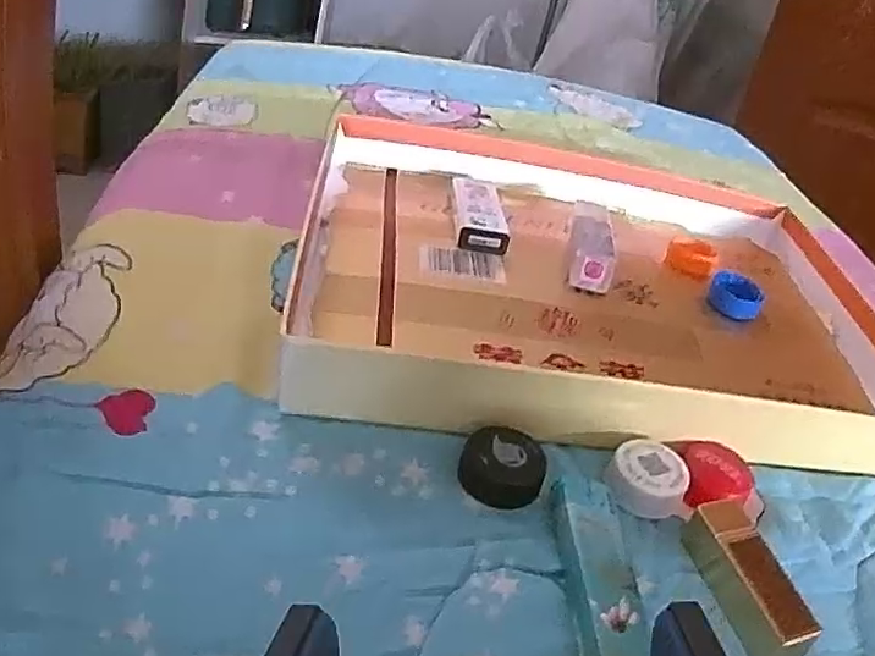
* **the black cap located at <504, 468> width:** 3.0 centimeters.
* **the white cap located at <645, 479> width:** 3.0 centimeters.
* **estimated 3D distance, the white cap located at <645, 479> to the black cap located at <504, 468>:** 5.1 centimeters.
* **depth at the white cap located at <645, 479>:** 26.1 centimeters.
